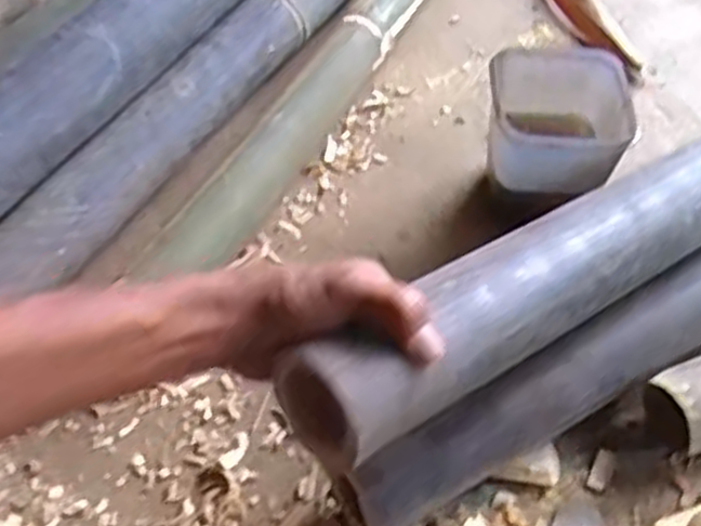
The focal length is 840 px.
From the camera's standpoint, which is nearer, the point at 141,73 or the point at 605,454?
the point at 605,454

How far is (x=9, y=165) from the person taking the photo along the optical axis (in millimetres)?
638

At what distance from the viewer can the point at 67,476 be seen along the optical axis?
619 mm

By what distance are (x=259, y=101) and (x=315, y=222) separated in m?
0.15

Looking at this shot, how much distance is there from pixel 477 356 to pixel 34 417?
0.762 feet

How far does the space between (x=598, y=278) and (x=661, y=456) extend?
7.07 inches

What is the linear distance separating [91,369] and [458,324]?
195 mm

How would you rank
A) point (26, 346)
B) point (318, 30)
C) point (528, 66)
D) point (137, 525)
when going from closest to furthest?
point (26, 346) < point (137, 525) < point (528, 66) < point (318, 30)

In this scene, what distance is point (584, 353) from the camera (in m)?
0.58

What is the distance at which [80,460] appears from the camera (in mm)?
626

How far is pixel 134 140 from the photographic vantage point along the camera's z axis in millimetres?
703

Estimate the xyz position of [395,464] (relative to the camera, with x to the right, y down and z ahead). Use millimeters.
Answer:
(29, 130, 537)

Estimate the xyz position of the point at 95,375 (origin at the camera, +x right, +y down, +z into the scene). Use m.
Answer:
(-0.122, 0.054, 0.411)

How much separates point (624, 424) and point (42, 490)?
0.43m

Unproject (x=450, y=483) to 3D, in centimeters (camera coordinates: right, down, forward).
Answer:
(6.7, 14.7, 55.7)

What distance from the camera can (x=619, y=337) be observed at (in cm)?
58.9

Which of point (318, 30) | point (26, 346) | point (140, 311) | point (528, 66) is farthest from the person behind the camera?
point (318, 30)

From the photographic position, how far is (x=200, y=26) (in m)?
0.75

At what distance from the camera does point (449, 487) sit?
559mm

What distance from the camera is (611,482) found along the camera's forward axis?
60.4cm

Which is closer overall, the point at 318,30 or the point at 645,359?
the point at 645,359

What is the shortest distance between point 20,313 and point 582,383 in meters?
0.37
